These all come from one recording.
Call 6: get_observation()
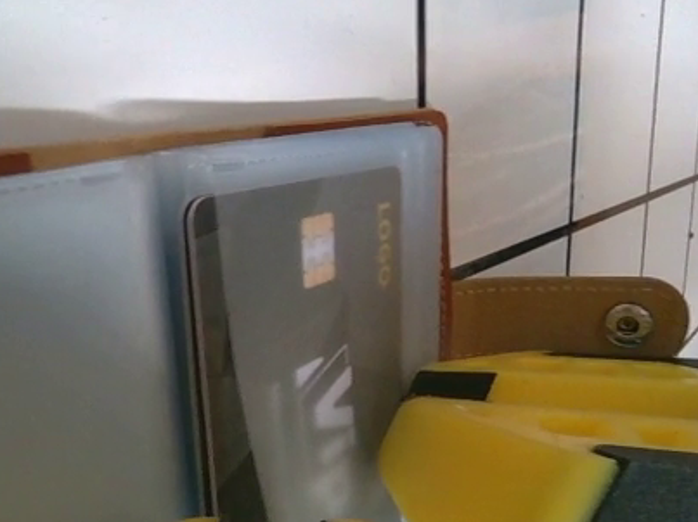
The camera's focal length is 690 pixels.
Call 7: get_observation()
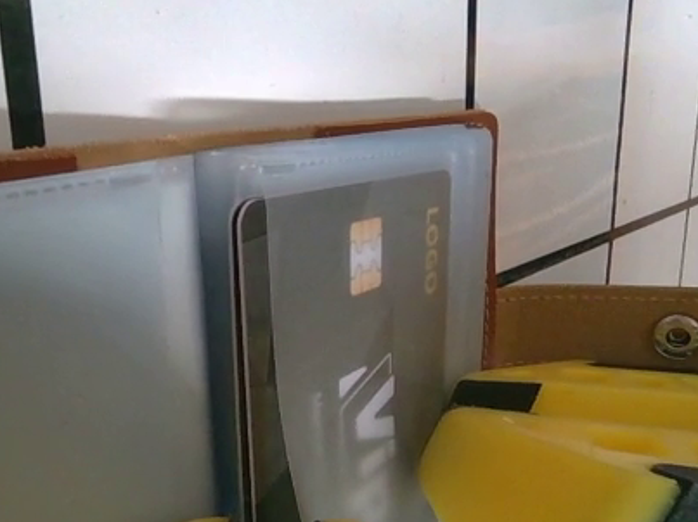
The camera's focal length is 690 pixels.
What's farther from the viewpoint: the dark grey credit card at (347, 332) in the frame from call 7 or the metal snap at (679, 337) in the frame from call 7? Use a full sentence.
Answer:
Between the metal snap at (679, 337) in the frame from call 7 and the dark grey credit card at (347, 332) in the frame from call 7, the one that lies farther from the camera is the metal snap.
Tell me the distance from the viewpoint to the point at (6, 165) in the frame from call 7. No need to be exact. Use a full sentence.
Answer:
The camera is separated from the point at (6, 165) in the frame from call 7 by 65 millimetres.
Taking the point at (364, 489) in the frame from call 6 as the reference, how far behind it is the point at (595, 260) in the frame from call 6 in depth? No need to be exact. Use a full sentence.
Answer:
Along the optical axis, the point at (595, 260) in the frame from call 6 is offset behind the point at (364, 489) in the frame from call 6 by 142 millimetres.
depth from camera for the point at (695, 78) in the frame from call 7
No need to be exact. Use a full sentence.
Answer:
The point at (695, 78) in the frame from call 7 sits 295 millimetres from the camera.
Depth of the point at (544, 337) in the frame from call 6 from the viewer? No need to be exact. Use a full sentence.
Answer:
The estimated depth of the point at (544, 337) in the frame from call 6 from the camera is 166 millimetres.
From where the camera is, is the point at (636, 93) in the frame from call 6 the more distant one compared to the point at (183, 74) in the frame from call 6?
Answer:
Yes.
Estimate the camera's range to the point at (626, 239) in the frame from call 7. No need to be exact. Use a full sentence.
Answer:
The camera sees the point at (626, 239) in the frame from call 7 at a depth of 247 millimetres.
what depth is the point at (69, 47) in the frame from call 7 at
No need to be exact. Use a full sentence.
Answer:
The depth of the point at (69, 47) in the frame from call 7 is 74 millimetres.
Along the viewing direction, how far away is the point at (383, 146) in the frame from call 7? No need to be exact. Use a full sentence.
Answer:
The estimated depth of the point at (383, 146) in the frame from call 7 from the camera is 108 millimetres.
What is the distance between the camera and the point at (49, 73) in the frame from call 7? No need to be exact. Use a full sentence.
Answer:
The point at (49, 73) in the frame from call 7 lies at roughly 73 millimetres from the camera.
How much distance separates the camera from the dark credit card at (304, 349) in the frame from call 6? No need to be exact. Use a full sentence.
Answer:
The camera depth at the dark credit card at (304, 349) in the frame from call 6 is 105 millimetres.
